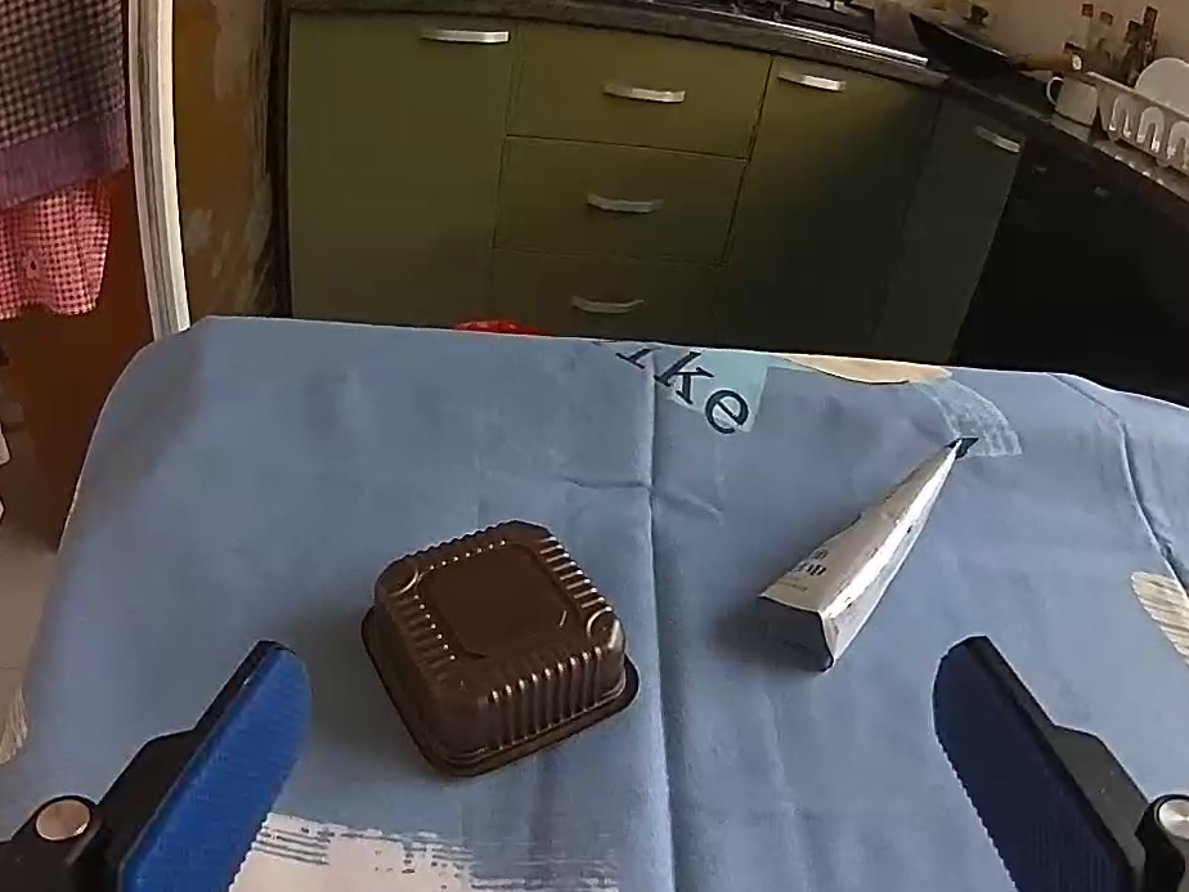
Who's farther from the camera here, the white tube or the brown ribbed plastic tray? The white tube.
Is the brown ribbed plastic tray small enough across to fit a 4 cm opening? No.
